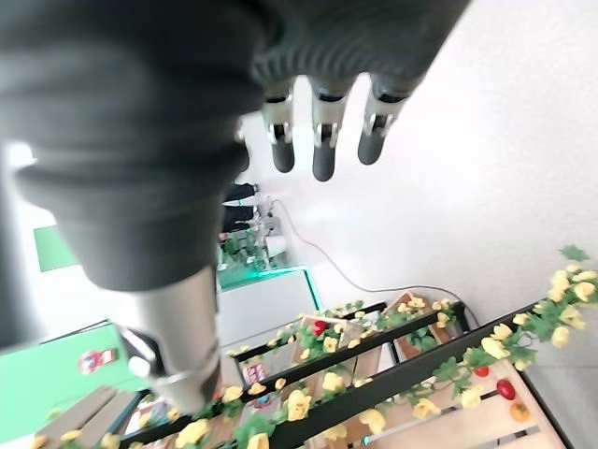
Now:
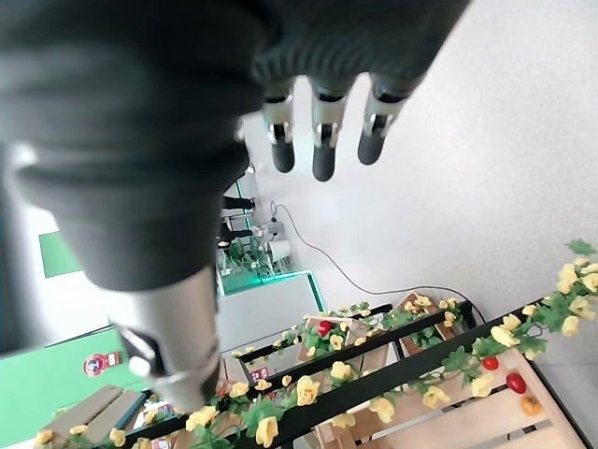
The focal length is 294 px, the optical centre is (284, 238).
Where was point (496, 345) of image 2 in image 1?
[487, 357]
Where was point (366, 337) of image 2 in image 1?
[360, 339]
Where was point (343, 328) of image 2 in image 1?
[337, 330]
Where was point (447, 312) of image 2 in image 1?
[440, 314]
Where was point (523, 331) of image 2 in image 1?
[514, 341]
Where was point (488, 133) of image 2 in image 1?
[484, 135]
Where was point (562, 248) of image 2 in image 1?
[555, 253]
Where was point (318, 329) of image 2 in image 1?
[312, 329]
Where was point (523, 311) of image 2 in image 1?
[514, 320]
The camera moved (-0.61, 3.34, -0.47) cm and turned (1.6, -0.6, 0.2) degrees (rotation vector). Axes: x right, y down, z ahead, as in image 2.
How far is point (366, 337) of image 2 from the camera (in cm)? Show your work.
Same point in image 1: (360, 339)
Lens distortion: small
With the camera's turn undone = (360, 339) rotated by (-1.6, 0.6, -0.2) degrees = (364, 348)
Shift in y = 348 - 337 = 11 px
Pixels from centre = 348 - 238 = 110 px
Depth = (focal length * move down - pixels from centre * move ahead) / shift = (294 * 3.34 - 110 * (-0.47)) / 11 = (981.96 - (-51.7)) / 11 = 1033.66 / 11 = 94.0 cm
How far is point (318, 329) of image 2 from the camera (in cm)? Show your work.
Same point in image 1: (312, 329)
Lens distortion: small
With the camera's turn undone = (312, 329) rotated by (-1.6, 0.6, -0.2) degrees = (316, 338)
Shift in y = 338 - 329 = 9 px, too small to triangulate
Depth ~ 115.6 cm
